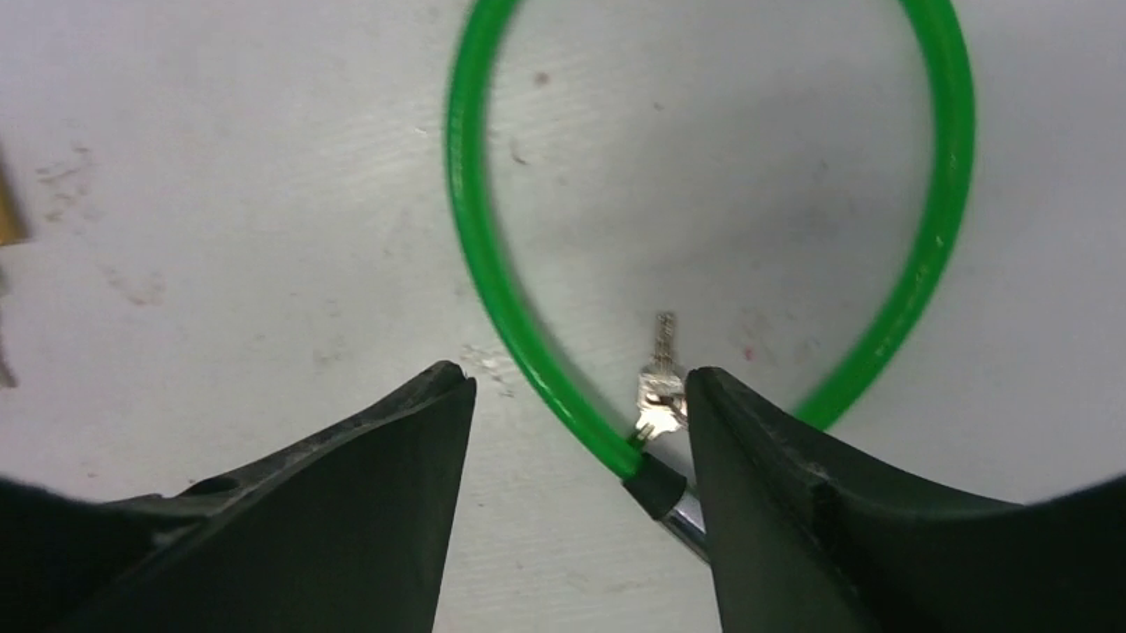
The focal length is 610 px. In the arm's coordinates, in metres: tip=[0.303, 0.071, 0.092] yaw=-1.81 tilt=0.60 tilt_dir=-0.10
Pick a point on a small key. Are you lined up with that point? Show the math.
Small key: at (660, 382)
Going straight down, the gripper lands at: (601, 278)
Offset right in the picture ~ 0.025 m
Offset up in the picture ~ -0.042 m
Picture right, in the arm's axes = (cos(yaw), sin(yaw)) = (cos(-1.81), sin(-1.81)) = (-0.237, -0.972)
Picture up, in the arm's axes = (-sin(yaw), cos(yaw)) = (0.972, -0.237)
Move = offset right * picture right + offset up * picture up = 0.025 * (-0.237, -0.972) + (-0.042) * (0.972, -0.237) = (-0.047, -0.014) m
New position = tip + move = (0.303, 0.071) + (-0.047, -0.014) = (0.256, 0.057) m
Length of the move = sqrt((-0.047)**2 + (-0.014)**2) = 0.049 m
Lined up (within 0.02 m)? 0.049 >= 0.02, so no
